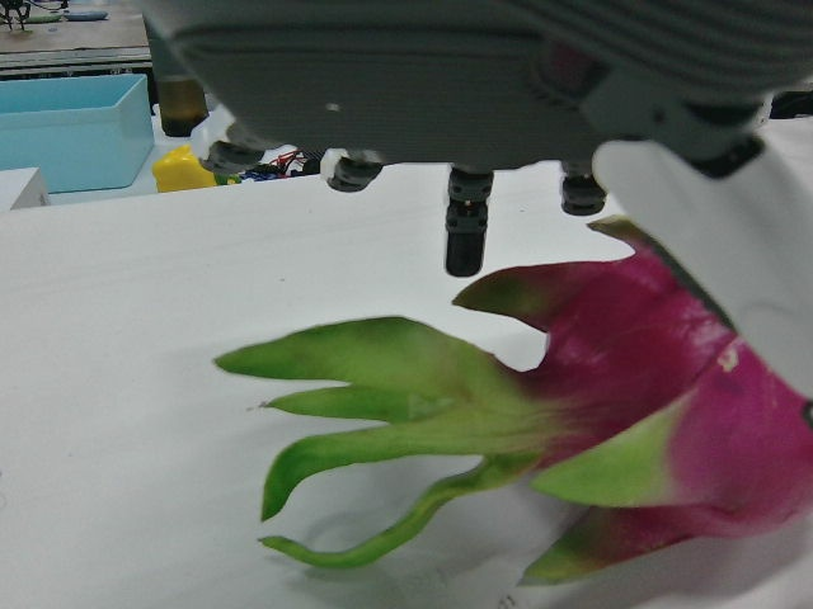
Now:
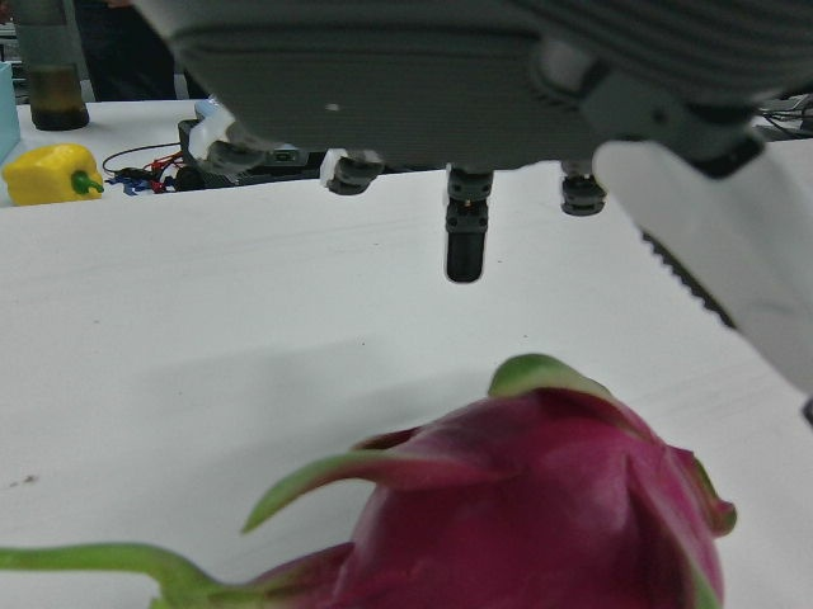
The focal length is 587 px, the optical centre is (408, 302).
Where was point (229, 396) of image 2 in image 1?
hidden
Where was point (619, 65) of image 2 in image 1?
on the gripper
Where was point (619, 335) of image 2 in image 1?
hidden
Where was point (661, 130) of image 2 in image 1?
on the gripper
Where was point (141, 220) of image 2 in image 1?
[288, 201]
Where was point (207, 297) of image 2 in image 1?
[362, 264]
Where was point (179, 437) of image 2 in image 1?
hidden
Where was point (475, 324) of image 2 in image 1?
hidden
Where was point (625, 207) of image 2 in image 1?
on the gripper
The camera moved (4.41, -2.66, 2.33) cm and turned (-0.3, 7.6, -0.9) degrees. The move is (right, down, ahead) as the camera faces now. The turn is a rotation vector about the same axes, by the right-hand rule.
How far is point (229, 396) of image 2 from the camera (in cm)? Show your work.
Same point in image 1: hidden, so can't triangulate
Depth ≈ 30.3 cm
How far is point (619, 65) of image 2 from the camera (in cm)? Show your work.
Same point in image 1: it moves with the camera, so can't triangulate
Depth ≈ 7.1 cm
